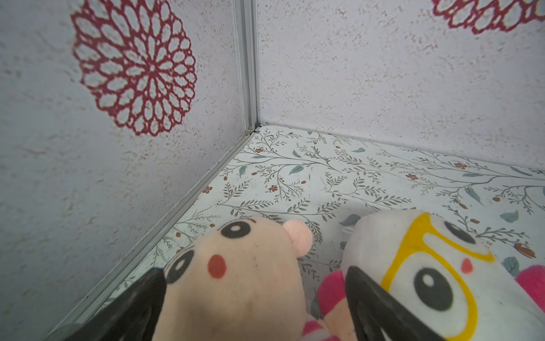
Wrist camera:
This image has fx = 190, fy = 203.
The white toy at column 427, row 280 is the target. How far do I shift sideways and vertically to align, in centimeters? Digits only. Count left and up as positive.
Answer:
(-10.1, -2.0)
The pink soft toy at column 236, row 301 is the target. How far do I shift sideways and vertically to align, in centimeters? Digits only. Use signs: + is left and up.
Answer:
(1.3, -1.9)
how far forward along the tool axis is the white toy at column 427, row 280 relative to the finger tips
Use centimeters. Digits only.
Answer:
1.1
